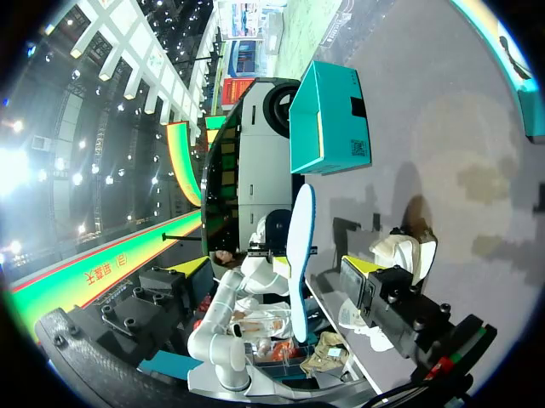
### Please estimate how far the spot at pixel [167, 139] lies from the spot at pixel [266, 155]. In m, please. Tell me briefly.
Best guess: 5.57 meters.

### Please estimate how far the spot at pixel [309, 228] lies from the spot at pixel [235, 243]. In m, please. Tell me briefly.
Best guess: 2.74 meters.

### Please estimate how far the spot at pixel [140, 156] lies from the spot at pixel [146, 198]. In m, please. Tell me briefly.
Best guess: 1.54 meters.

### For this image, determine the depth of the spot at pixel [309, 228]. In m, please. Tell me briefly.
Roughly 0.20 meters from the viewpoint.

